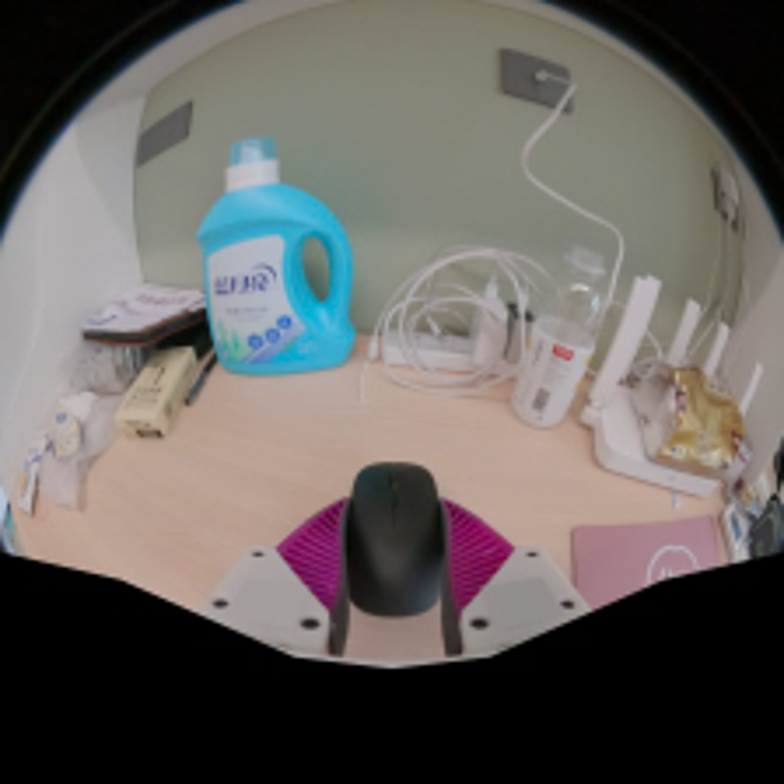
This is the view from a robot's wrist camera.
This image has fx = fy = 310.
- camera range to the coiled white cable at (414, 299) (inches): 15.0
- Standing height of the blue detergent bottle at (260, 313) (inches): 10.3
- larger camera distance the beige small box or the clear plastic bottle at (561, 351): beige small box
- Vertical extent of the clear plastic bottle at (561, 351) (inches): 7.0
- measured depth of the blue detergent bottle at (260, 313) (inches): 11.8
